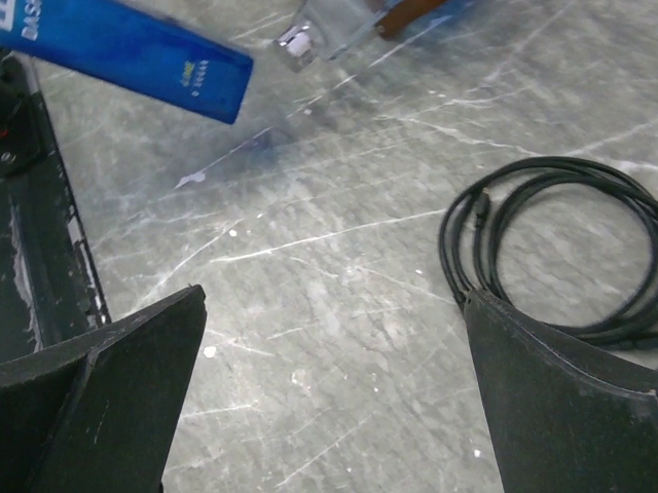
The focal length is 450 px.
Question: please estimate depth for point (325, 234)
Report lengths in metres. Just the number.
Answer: 0.386

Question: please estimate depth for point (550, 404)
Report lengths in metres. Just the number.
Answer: 0.084

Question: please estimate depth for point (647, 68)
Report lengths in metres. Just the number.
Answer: 0.367

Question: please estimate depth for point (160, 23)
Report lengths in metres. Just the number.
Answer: 0.341

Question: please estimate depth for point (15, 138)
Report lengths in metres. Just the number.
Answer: 0.537

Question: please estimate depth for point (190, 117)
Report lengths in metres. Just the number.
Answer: 0.485

